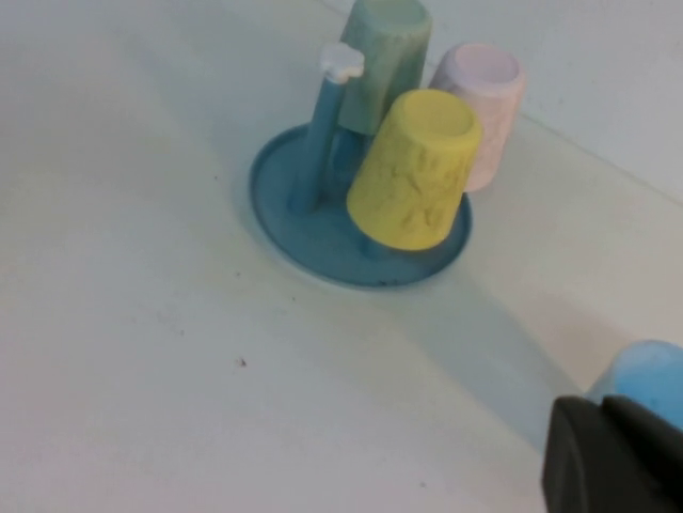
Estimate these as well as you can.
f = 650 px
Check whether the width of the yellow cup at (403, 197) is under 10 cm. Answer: Yes.
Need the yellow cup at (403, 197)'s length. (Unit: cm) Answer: 10.3 cm, roughly.
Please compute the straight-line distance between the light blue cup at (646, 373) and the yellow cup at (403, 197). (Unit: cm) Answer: About 18.3 cm, straight-line.
